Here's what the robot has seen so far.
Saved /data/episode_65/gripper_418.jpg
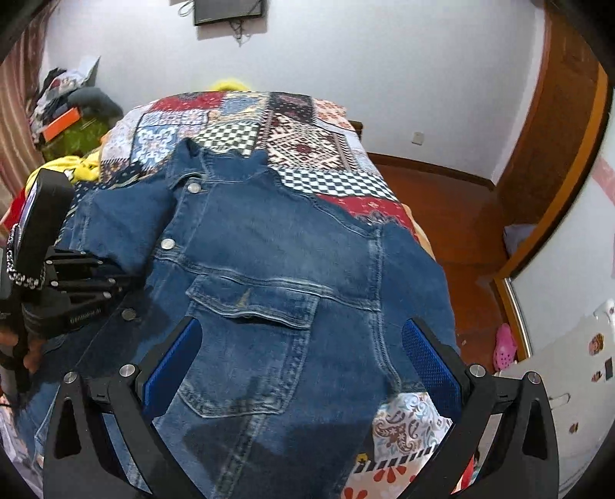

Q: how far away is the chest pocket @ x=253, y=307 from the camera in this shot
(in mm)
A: 218
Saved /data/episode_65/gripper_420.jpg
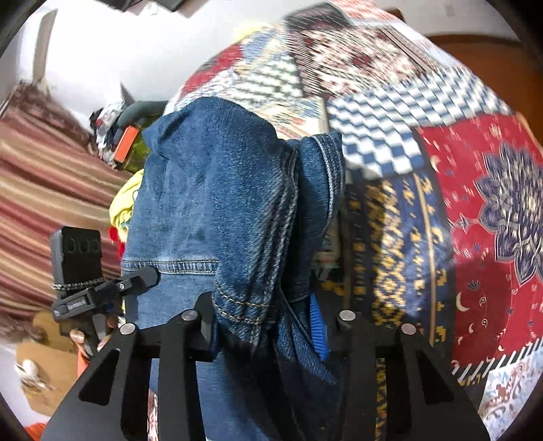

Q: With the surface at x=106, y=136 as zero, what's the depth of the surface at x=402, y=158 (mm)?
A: -1082
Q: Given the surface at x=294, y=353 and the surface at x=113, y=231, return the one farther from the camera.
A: surface at x=113, y=231
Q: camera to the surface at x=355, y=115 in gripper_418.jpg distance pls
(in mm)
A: 1275
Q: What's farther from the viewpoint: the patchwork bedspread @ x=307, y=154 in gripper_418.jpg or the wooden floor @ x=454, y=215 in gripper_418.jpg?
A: wooden floor
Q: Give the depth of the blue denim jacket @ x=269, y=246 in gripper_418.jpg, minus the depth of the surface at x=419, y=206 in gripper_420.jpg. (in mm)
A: 144
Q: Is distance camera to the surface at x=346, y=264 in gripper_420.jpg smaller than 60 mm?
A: No
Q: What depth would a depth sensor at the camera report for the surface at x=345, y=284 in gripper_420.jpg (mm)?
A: 148
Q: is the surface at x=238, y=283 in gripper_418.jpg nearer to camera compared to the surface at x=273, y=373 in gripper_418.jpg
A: No
